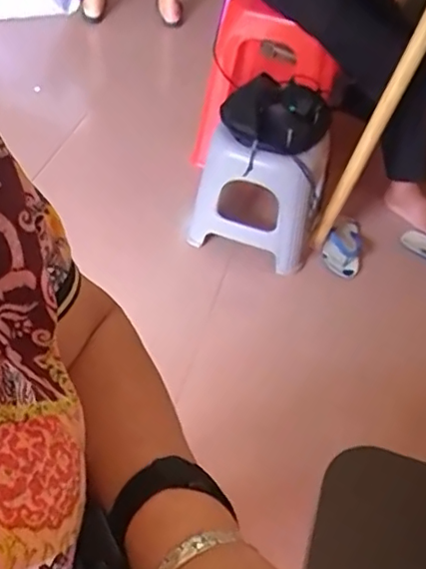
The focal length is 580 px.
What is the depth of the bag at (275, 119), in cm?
135.8
